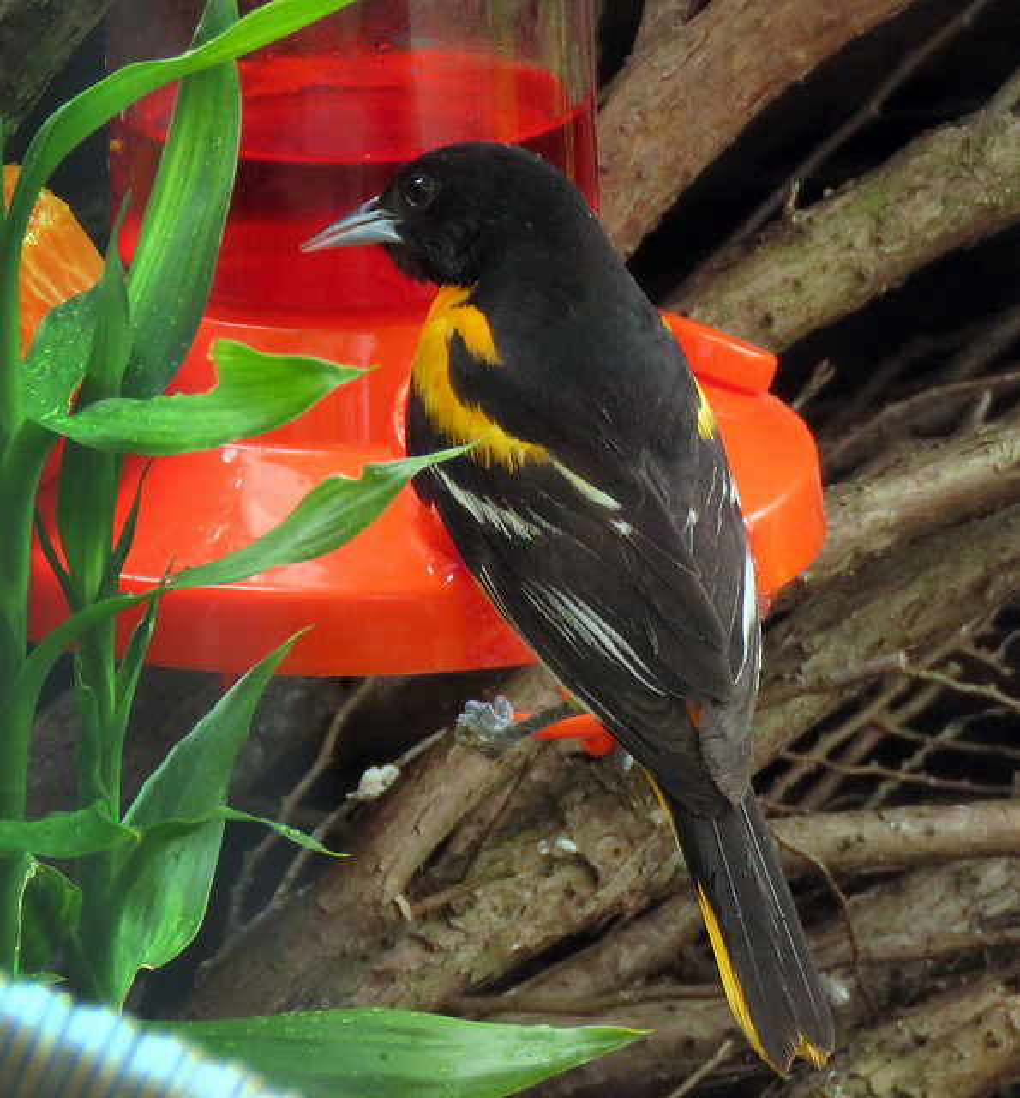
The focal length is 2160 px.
Looking at the long green leaf at (170, 862), how wide is it? Use mm. Digits only.
17

Tell me the actual length of the red feeder lid at (408, 541). Use mm. Digits only.
145

The baltimore oriole at (600, 520) width? Use mm. Digits only.
54

Which lies at the greater depth: the long green leaf at (170, 862) or the baltimore oriole at (600, 520)?
baltimore oriole

Camera distance of the red feeder lid at (408, 541)? Use mm. Digits only.
410

